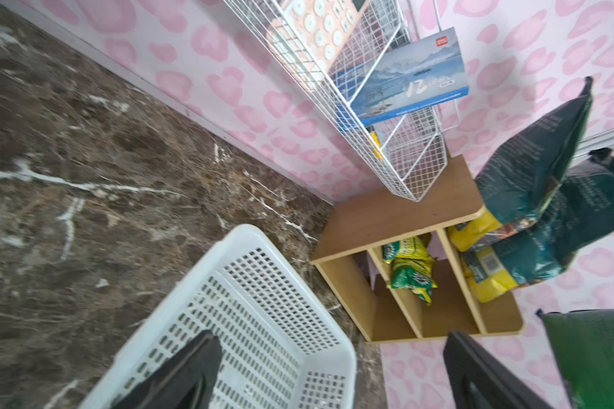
The off-center distance of the white basket at pixel <287, 374> from the gripper centerline is 8.4 centimeters to the left.
To be level with the white basket at pixel <287, 374>, the gripper must still advance 20.2 centimeters.
